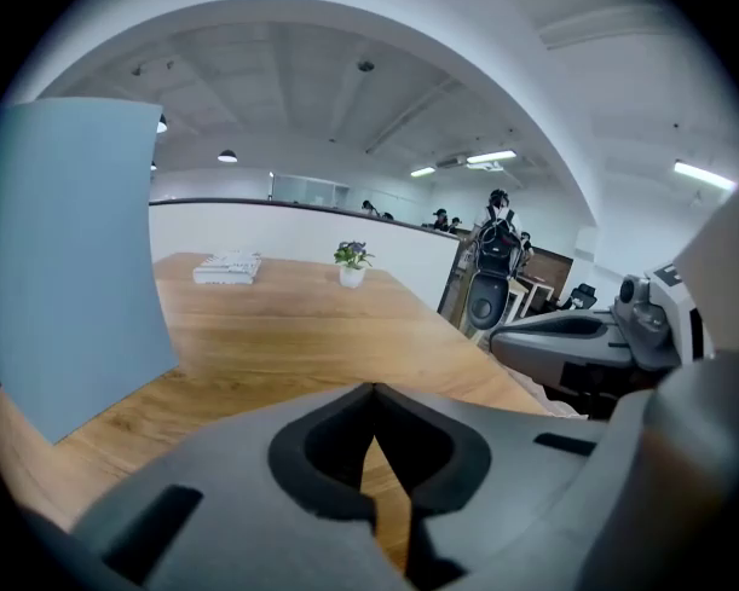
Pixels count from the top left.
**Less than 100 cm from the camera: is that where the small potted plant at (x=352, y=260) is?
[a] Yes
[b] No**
a

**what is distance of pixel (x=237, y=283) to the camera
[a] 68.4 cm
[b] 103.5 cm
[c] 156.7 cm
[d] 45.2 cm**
d

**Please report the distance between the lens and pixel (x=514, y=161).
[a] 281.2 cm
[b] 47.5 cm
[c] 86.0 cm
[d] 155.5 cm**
a

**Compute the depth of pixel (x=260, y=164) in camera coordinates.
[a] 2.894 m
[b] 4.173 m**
b

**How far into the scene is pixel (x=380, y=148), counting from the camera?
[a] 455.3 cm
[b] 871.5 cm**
a

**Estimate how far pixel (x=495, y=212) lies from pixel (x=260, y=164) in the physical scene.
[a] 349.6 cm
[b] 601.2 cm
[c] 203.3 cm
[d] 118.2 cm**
b

